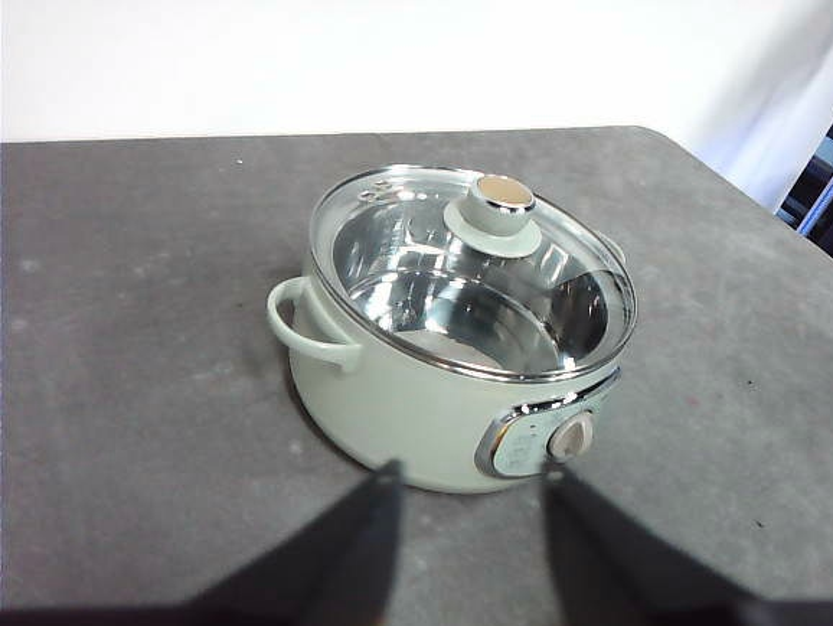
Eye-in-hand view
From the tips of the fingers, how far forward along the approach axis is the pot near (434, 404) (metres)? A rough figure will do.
roughly 0.24 m
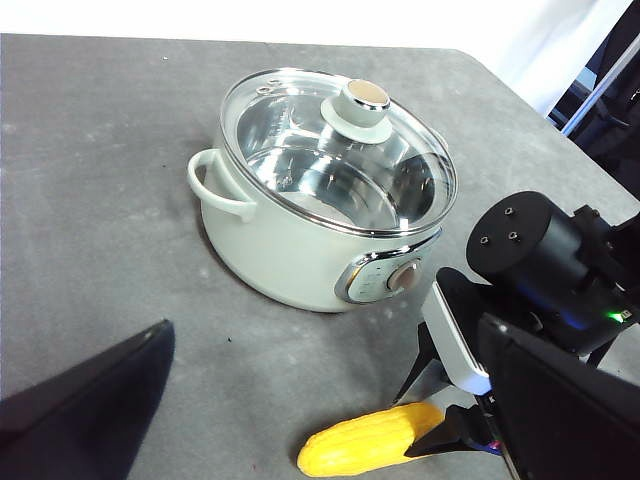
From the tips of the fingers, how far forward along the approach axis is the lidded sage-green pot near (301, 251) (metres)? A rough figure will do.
roughly 0.24 m
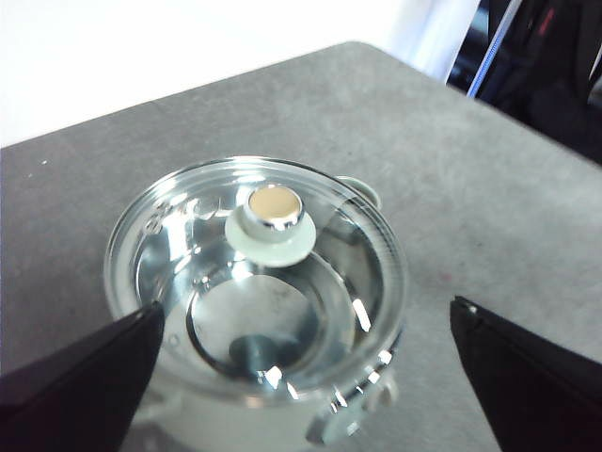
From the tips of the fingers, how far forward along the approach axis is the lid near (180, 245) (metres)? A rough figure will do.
roughly 0.24 m
